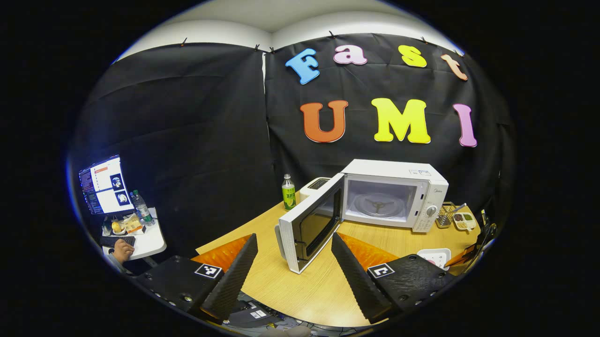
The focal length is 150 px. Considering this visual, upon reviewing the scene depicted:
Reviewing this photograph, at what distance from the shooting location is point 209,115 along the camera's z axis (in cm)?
72.7

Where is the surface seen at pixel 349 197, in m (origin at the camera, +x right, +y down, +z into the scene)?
(0.215, 0.127, 0.590)

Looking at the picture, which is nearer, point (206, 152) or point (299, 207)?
point (299, 207)

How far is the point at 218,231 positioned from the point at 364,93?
54.43 inches

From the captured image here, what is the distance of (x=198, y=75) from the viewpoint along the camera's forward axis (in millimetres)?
587

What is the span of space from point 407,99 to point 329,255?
955 millimetres

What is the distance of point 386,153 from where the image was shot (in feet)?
2.429

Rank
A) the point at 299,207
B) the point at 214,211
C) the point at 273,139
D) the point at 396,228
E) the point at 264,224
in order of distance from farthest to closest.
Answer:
the point at 273,139
the point at 214,211
the point at 264,224
the point at 396,228
the point at 299,207

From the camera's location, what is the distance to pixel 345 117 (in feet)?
2.638

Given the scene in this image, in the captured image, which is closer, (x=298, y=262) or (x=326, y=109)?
(x=298, y=262)

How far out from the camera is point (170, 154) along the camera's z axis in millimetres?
614

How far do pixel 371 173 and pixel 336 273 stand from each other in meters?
0.381

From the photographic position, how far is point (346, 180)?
51.6cm

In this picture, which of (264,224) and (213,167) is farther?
(213,167)

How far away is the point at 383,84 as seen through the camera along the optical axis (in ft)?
2.085

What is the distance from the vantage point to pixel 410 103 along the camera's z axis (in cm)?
59.0

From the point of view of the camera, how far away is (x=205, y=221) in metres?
0.797

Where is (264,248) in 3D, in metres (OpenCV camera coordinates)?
(-0.118, 0.308, 0.448)

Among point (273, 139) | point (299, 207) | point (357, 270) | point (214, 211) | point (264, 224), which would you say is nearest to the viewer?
point (357, 270)

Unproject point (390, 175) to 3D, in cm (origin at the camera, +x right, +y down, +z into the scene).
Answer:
(30.7, 1.8, 43.5)

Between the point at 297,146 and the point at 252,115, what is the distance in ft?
1.268

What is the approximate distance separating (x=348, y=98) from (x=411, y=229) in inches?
33.30

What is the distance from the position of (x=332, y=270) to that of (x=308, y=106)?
962 millimetres
